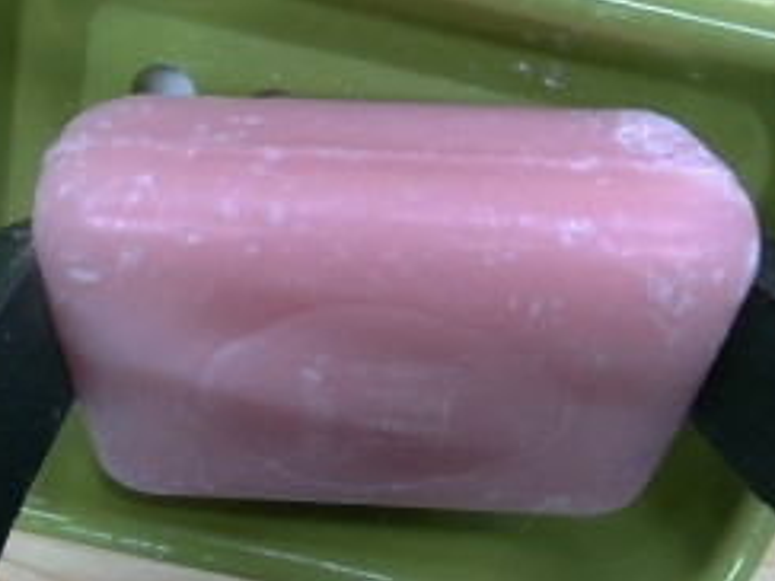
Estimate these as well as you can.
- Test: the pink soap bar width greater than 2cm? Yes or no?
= Yes.
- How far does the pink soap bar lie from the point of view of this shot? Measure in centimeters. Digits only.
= 6.8
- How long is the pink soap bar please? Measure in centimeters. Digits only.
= 7.0
